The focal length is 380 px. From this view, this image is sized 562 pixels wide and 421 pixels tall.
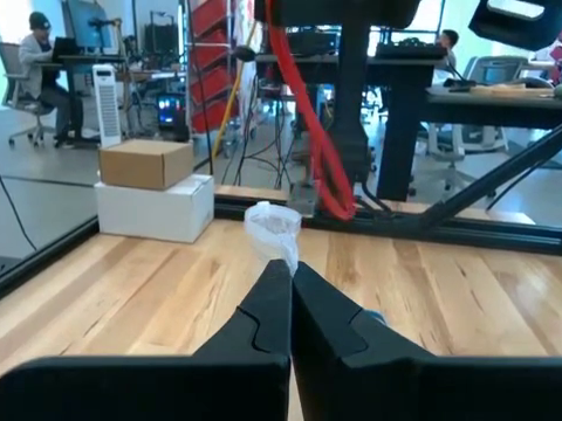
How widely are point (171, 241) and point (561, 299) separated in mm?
518

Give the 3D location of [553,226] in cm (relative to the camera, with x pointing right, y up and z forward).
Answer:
(43.3, -2.5, 63.6)

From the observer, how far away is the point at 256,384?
0.04m

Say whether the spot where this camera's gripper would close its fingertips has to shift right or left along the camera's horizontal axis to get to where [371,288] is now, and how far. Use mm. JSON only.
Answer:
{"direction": "right", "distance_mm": 110}

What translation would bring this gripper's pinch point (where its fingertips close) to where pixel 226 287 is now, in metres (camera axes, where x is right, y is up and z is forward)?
(-0.070, -0.075, 0.355)

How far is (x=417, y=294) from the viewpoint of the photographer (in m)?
0.47

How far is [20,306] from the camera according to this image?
400 mm

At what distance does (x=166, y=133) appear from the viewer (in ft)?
13.28

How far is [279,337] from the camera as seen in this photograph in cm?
6.3

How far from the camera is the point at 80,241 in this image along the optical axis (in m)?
0.55

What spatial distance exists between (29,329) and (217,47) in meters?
3.59

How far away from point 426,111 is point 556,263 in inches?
18.40

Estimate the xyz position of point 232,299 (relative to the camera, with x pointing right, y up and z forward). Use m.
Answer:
(-0.058, -0.105, 0.441)

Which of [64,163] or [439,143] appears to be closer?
[439,143]

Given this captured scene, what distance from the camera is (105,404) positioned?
0.113 ft

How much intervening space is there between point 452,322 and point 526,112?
2.095 feet

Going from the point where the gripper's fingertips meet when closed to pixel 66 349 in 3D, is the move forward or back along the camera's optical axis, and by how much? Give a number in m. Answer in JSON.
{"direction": "forward", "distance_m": 0.237}

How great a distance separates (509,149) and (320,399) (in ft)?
11.82

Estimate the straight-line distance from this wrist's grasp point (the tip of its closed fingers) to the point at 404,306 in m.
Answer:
0.38

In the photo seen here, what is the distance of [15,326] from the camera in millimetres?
369

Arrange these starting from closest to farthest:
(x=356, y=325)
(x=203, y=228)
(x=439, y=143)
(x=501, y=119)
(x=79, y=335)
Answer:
(x=356, y=325) < (x=79, y=335) < (x=203, y=228) < (x=501, y=119) < (x=439, y=143)

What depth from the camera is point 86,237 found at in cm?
55.7

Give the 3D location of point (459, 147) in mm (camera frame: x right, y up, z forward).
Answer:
(1360, 480, 3012)

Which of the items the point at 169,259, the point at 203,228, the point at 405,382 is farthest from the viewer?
the point at 203,228

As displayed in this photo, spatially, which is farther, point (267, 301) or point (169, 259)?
point (169, 259)

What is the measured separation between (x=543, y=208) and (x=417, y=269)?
2.85 metres

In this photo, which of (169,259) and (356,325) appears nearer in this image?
(356,325)
